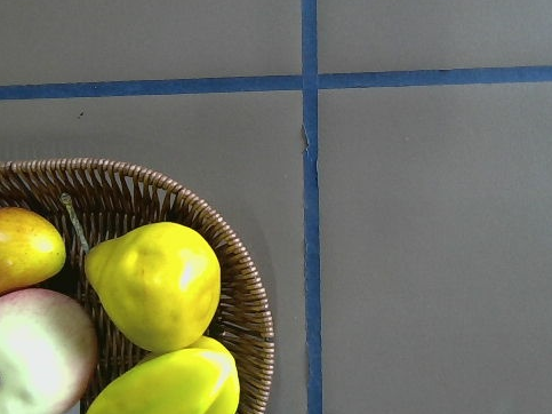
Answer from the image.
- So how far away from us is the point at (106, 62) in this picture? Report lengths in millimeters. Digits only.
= 362
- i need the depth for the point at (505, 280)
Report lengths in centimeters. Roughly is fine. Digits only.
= 35
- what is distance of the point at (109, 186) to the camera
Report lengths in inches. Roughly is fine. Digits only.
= 13
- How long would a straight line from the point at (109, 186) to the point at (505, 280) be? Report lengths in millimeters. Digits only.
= 267
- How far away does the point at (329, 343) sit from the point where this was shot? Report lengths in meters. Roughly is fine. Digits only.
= 0.36
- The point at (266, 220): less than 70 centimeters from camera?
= Yep.
